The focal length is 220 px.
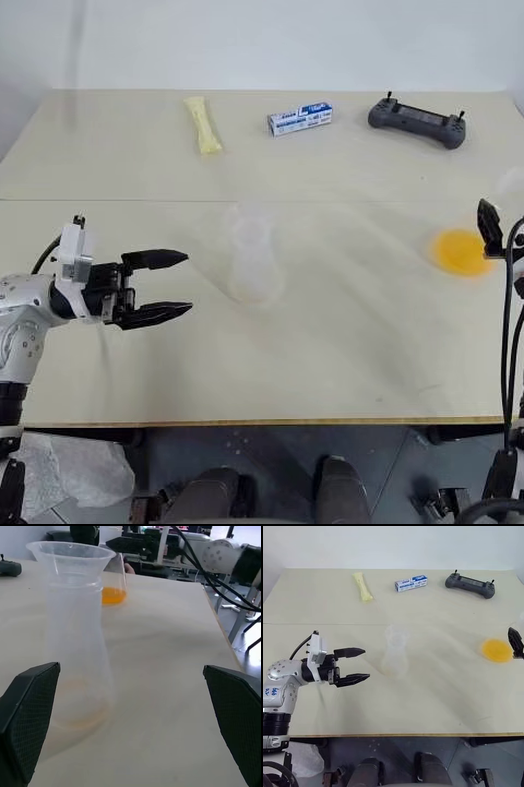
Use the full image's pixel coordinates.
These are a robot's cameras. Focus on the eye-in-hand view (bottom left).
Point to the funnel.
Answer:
[69,556]

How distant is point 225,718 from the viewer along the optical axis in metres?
0.085

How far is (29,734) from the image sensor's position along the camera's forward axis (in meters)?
0.065

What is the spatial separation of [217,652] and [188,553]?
17.6cm

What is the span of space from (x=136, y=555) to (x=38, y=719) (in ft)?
1.202

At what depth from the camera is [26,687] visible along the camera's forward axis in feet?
0.221

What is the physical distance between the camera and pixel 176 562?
0.385 meters

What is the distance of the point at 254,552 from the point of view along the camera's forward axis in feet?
1.155

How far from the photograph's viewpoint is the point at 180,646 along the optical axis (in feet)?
1.175

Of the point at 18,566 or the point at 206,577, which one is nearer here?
the point at 206,577

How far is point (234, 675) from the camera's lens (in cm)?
8.1

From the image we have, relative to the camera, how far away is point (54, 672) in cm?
9.2

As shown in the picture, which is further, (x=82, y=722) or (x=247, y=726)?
(x=82, y=722)

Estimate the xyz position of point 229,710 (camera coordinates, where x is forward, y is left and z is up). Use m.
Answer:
(0.082, -0.037, -0.020)

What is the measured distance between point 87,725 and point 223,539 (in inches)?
13.99

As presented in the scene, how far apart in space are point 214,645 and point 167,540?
0.644 feet

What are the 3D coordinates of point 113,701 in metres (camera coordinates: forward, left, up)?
(0.230, 0.019, -0.049)

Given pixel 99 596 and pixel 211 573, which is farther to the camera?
pixel 211 573
